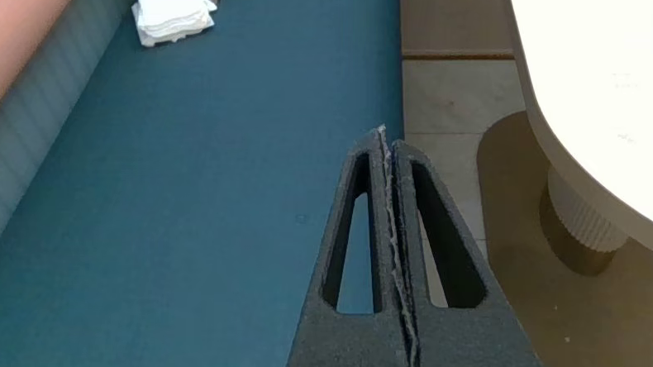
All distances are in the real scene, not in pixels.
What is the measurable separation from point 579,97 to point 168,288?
1.642 ft

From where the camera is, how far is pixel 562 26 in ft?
1.38

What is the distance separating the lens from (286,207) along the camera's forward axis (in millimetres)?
725

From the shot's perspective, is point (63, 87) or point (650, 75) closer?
point (650, 75)

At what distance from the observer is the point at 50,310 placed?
64.6 cm

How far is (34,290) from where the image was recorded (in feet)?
2.19

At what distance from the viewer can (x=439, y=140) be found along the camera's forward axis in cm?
144.3

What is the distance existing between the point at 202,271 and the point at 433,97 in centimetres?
106.8

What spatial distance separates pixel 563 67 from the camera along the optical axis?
38.9 cm

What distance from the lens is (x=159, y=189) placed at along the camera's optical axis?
763mm

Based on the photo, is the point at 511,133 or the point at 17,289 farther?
the point at 511,133

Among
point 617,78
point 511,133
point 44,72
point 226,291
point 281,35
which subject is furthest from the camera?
point 511,133

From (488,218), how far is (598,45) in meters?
0.85

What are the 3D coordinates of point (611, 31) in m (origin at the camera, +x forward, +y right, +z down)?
(0.414, 0.223, -0.119)

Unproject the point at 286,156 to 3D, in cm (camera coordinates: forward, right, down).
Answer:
(78.9, -5.8, -4.0)

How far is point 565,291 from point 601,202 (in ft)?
2.83

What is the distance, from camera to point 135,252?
0.69 metres

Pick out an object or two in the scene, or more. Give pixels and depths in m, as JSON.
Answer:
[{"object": "blue bench", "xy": [134, 199], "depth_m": 0.754}]
